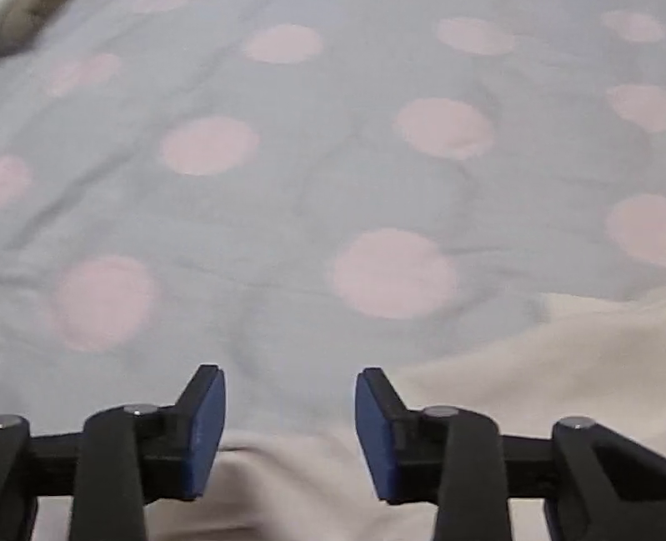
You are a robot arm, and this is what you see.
Measure the surface at (246, 324) to the bedsheet @ (303, 72), straight line. [cm] A rough figure will do. Number only.
Answer: 26
Which is at less depth: the surface at (246, 324) or the surface at (252, 149)?
Answer: surface at (246, 324)
I want to know how far the bedsheet @ (303, 72) is from the camera. [cm] A rough figure will do. Number only.
Answer: 53
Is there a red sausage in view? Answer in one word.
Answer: No
Could you estimate how far the surface at (10, 44) is from the camera, in cm? A rough figure will do. Number only.
Answer: 56
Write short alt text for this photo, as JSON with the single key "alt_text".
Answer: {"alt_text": "Open black gripper jaws with blue inner pads above a grey fabric with pink polka dots and a cream fabric."}
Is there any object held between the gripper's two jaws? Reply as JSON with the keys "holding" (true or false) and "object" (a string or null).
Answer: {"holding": false, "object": null}
